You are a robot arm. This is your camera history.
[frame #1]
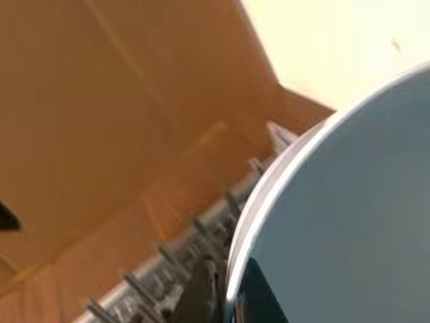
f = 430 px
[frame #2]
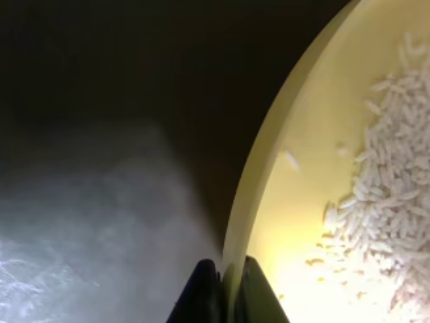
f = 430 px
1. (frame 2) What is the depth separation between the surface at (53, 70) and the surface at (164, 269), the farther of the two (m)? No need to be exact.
0.03
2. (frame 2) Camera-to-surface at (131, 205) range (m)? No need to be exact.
0.14
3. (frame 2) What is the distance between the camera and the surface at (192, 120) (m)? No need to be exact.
0.14
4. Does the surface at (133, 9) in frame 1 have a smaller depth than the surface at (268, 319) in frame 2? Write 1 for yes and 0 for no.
0
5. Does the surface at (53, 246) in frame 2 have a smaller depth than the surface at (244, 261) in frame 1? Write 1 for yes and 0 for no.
0
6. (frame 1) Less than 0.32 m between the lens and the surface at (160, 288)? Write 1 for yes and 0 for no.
0
